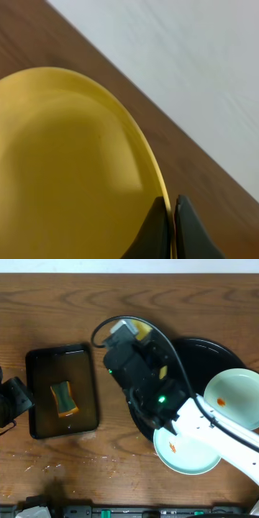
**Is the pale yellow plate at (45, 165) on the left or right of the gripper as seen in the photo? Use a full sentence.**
Measured against the claw, the pale yellow plate at (45, 165) lies left.

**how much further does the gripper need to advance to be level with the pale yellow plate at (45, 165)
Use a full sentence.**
Ignoring sideways offset, the pale yellow plate at (45, 165) is ahead of the fingertips along the gripper's axis by 42 mm.

